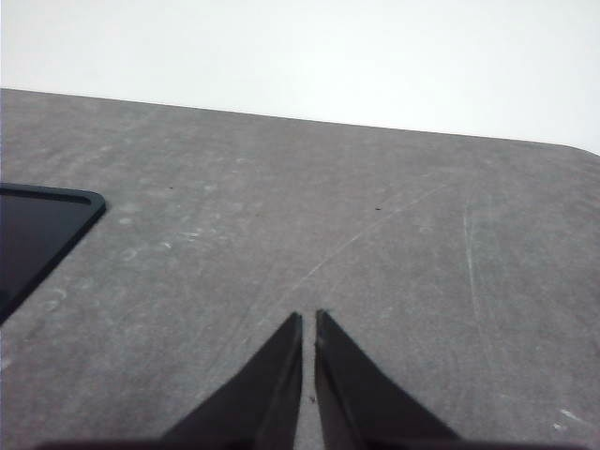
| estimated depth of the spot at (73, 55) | 26.1 inches |
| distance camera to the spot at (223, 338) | 11.2 inches |
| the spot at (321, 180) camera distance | 20.2 inches |
